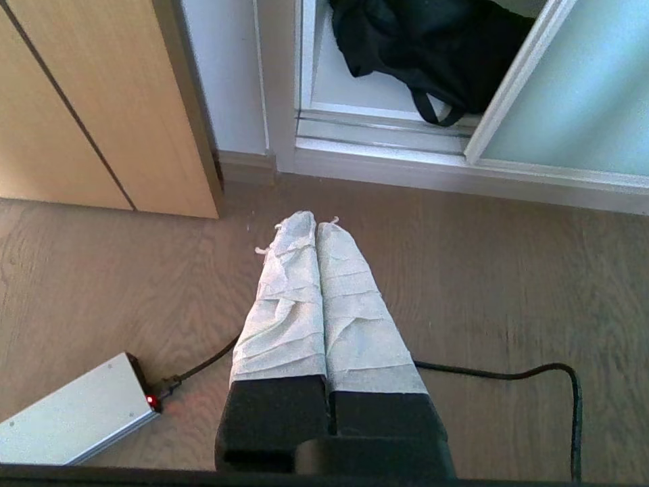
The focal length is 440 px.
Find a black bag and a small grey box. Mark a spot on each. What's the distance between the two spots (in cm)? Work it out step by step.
Black bag: at (441, 42), depth ≈ 77.8 cm
Small grey box: at (96, 410), depth ≈ 63.3 cm
Offset across the image ≈ 82.1 cm
Depth offset = 77.8 − 63.3 = 14.5 cm
Total distance = √(offset across the image² + depth offset²) = √(82.1² + 14.5²) = 83.4 cm
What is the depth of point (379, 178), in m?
0.83
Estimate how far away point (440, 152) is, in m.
0.78
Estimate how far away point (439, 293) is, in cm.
74.2
